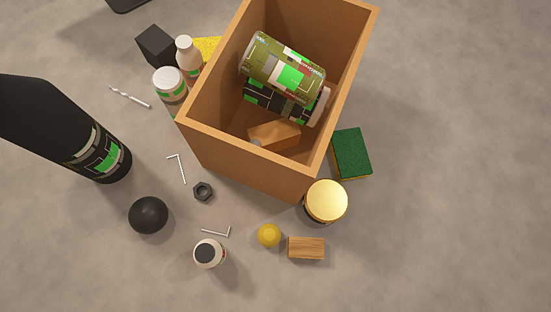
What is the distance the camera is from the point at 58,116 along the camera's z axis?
0.383 metres

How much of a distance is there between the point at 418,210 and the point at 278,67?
1.317ft

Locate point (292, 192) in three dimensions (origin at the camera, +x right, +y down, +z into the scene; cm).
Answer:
(2.7, 6.1, 50.5)

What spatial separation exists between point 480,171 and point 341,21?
42.8 cm

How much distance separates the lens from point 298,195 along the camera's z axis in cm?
50.3

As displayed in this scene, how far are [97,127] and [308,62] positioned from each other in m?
0.344

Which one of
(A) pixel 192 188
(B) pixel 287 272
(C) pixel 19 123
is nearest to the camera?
(C) pixel 19 123

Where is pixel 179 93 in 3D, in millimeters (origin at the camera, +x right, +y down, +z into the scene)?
(-167, -109, 530)

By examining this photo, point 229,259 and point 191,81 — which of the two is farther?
point 191,81

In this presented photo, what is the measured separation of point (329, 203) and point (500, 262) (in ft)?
1.145

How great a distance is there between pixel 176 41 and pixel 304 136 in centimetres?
30.2

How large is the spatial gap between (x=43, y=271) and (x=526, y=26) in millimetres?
1190

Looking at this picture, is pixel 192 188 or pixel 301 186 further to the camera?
pixel 192 188

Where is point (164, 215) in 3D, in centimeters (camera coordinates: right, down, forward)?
(-19.3, 10.4, 53.3)

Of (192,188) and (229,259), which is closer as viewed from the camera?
(229,259)

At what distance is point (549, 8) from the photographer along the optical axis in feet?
2.601

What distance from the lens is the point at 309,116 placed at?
0.528m

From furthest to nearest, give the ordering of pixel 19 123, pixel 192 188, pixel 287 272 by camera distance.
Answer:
pixel 192 188, pixel 287 272, pixel 19 123

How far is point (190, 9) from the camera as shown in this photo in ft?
2.397

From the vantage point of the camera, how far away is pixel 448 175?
63.2cm

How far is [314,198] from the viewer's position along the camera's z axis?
1.857ft

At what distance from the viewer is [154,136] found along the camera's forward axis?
24.59 inches

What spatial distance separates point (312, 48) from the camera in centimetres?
60.8
